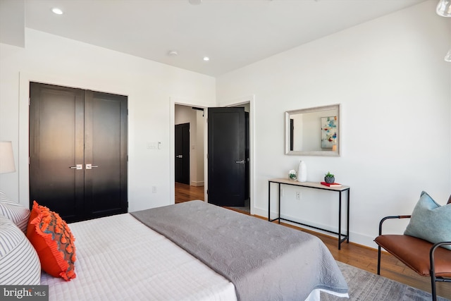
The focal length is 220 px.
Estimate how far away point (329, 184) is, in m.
2.881
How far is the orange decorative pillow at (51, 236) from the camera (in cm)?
106.6
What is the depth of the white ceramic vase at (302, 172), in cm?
323.6
